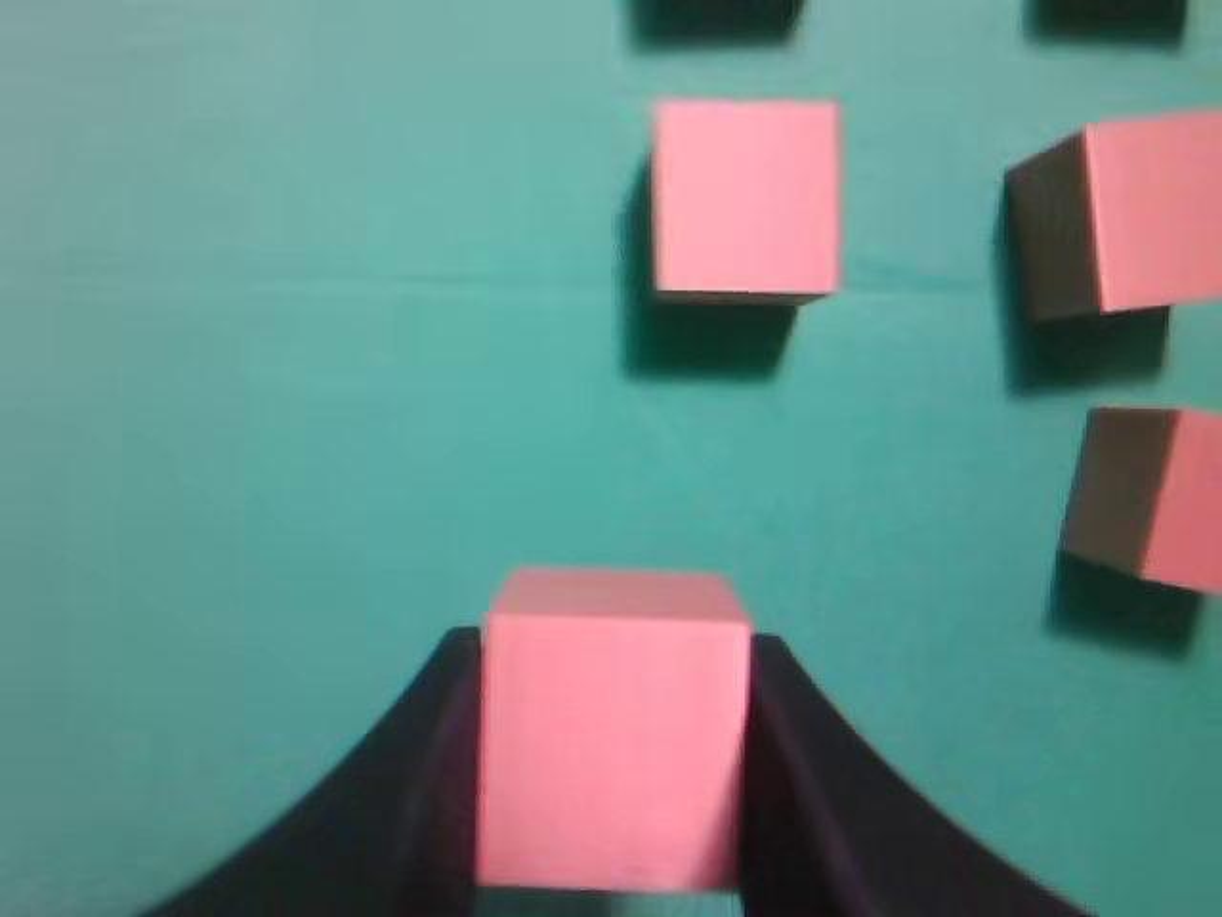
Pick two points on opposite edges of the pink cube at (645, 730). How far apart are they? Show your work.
Physical size: about 2.8 cm
Opposite edges: (482, 724), (744, 735)
Size in the image = sqrt((744 - 482)^2 + (735 - 724)^2) = 262 px
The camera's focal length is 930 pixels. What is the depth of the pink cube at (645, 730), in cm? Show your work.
Distance = focal length * physical size / size in the image = 930 * 2.8 / 262 = 9.9 cm
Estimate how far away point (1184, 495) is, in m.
0.15
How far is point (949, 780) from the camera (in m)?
0.18
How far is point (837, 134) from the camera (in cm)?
14.2
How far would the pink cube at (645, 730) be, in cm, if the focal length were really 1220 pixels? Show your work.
Distance = focal length * physical size / size in the image = 1220 * 2.8 / 262 = 13.0 cm
